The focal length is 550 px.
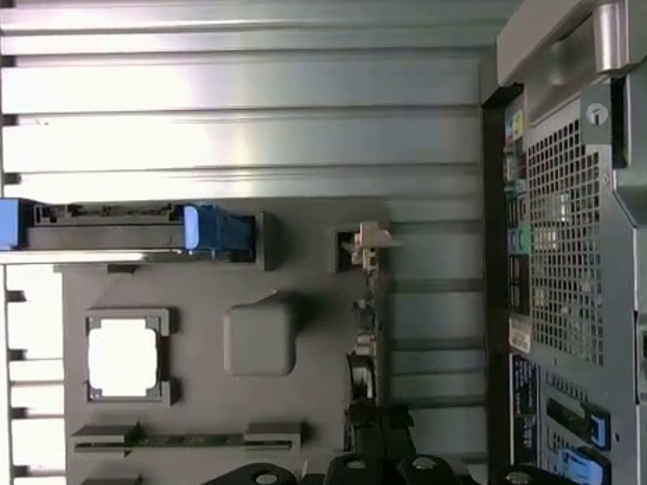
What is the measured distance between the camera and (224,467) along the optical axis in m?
0.362

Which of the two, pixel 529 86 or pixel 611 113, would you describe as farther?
pixel 529 86

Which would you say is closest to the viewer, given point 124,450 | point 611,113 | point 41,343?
point 611,113

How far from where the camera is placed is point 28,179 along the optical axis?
38.6 centimetres

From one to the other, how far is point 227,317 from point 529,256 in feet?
0.600

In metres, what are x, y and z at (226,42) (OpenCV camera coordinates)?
(-0.066, -0.136, 0.380)

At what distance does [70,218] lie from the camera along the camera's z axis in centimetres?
22.2

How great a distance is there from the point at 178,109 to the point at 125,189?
66 millimetres

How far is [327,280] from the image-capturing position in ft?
1.205

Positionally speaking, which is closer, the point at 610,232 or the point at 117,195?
the point at 610,232

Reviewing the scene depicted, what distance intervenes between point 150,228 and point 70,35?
0.239 meters

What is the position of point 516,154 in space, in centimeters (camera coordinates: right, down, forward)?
(11.8, -5.3, 33.1)

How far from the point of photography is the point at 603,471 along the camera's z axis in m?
0.221

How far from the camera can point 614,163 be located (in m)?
0.217

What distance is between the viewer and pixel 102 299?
1.212 ft

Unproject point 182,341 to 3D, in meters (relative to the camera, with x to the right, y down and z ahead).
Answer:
(-0.094, 0.066, 0.368)

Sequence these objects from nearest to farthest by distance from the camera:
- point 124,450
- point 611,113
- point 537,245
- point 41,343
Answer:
1. point 611,113
2. point 537,245
3. point 124,450
4. point 41,343

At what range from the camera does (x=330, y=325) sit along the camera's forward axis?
1.202ft

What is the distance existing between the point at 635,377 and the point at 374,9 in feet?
0.939

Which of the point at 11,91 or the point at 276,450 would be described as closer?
the point at 276,450

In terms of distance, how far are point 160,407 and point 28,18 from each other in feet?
0.918

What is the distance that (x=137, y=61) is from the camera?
383mm
